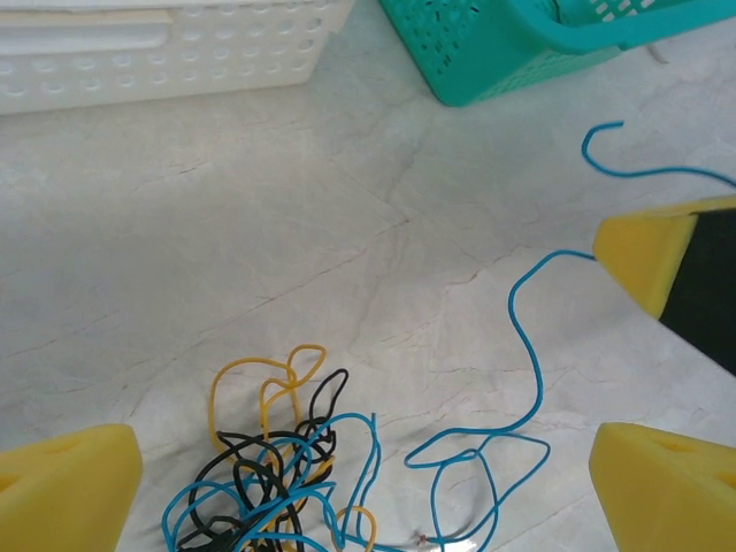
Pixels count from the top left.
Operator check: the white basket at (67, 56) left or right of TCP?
left

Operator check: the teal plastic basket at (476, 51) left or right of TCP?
right

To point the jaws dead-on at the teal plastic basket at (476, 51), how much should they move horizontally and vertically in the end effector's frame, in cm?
right: 6.4 centimeters and up: 7.6 centimeters

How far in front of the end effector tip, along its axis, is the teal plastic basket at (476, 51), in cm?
21.3 centimeters

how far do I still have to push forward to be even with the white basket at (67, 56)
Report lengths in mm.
135 millimeters

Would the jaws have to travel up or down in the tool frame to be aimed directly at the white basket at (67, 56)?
up

